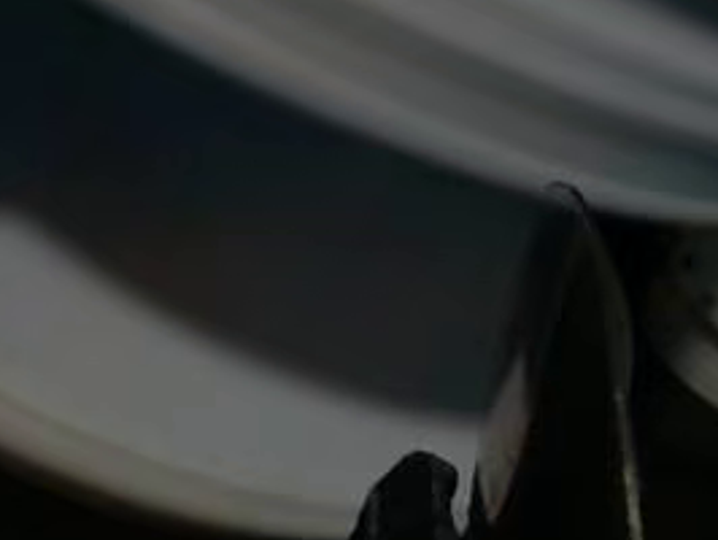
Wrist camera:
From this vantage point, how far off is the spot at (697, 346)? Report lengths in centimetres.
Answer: 31.9 cm.
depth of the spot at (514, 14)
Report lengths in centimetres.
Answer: 15.2 cm.
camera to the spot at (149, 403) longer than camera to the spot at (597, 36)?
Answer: Yes.
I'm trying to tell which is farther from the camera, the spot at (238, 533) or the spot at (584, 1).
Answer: The spot at (238, 533).
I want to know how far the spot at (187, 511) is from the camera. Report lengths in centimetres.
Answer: 20.2 cm.
